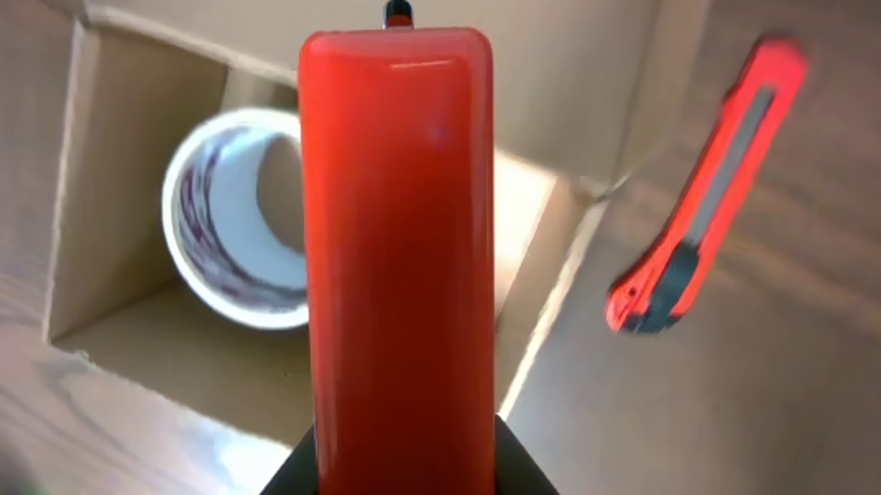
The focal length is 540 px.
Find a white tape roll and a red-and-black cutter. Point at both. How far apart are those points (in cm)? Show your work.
White tape roll: pixel (242, 268), depth: about 25.0 cm
Red-and-black cutter: pixel (654, 291), depth: about 26.3 cm
Gap across the image: about 20.0 cm
Depth gap = 26.3 - 25.0 = 1.3 cm
Total distance = sqrt(gap across the image^2 + depth gap^2) = sqrt(20.0^2 + 1.3^2) = 20.0 cm
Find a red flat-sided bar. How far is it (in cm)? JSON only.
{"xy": [395, 83], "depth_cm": 5.9}
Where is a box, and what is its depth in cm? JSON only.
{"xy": [189, 32], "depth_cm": 18.3}
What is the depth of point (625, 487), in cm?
30.6
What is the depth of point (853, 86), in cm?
23.8
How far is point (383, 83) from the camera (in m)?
0.058
